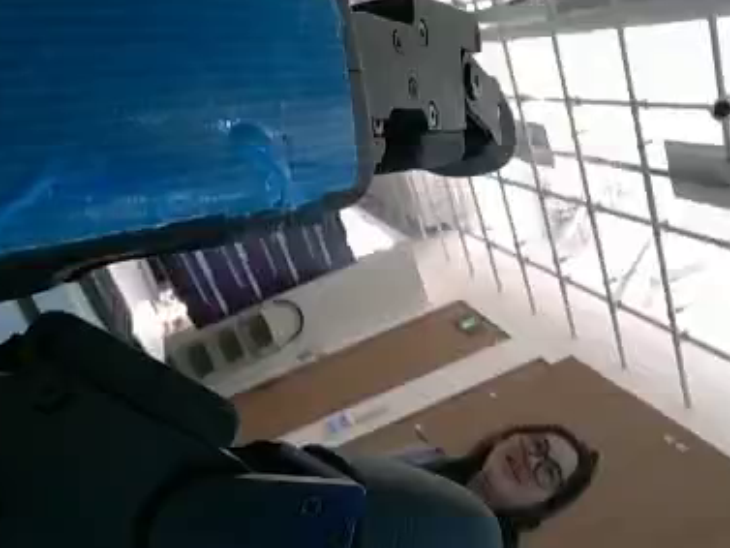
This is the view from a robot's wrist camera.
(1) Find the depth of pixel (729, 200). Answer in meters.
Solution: 3.192 meters
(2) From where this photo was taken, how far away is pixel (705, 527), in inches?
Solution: 97.9 inches
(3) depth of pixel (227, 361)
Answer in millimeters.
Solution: 4788 millimeters
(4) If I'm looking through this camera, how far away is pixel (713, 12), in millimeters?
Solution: 2934 millimeters
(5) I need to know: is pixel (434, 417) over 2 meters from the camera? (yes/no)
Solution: yes
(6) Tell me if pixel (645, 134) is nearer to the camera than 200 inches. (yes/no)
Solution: yes
